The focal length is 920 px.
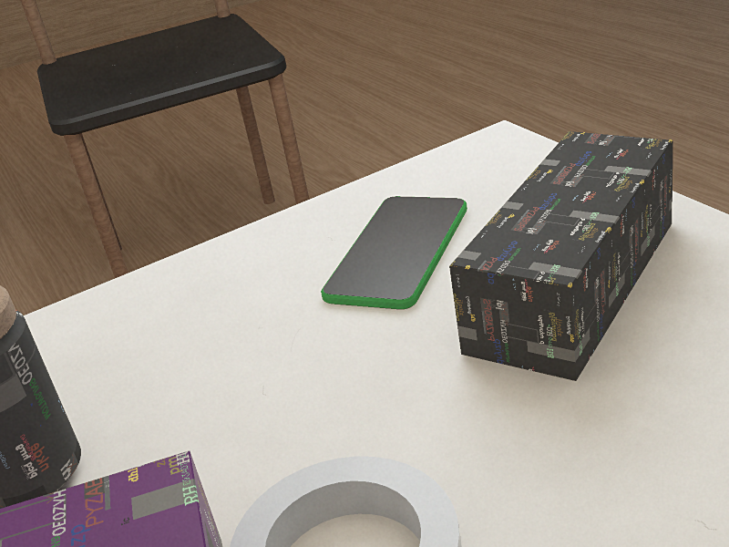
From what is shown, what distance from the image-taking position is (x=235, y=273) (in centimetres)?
72.1

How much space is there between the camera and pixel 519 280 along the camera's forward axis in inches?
20.81

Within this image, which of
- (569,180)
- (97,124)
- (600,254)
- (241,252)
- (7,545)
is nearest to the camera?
(7,545)

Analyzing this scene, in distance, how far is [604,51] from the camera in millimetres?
2731

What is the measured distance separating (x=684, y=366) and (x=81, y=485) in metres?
0.34

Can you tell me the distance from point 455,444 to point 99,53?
1.62m

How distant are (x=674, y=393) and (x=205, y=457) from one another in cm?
27.4

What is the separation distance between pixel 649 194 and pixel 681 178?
149.8 cm

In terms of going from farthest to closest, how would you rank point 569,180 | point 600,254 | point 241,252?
point 241,252, point 569,180, point 600,254

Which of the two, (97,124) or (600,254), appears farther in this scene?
(97,124)

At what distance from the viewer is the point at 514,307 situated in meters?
0.54

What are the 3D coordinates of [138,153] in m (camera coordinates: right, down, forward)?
(-0.649, -0.344, 2.649)

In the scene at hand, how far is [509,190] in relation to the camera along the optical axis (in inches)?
30.04

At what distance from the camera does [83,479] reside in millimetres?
546

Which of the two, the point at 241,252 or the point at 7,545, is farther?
the point at 241,252

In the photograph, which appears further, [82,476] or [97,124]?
[97,124]

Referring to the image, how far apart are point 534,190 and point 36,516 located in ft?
1.19

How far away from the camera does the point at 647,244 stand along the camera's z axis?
63.0cm

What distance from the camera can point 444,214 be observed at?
729 mm

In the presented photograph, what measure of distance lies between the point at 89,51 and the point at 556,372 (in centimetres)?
163.9

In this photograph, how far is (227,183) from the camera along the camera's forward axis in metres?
2.38

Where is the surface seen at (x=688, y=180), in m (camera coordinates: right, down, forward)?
(0.701, -0.200, 2.001)

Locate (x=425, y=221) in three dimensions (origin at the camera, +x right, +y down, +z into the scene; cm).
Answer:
(4.8, -4.1, 72.5)
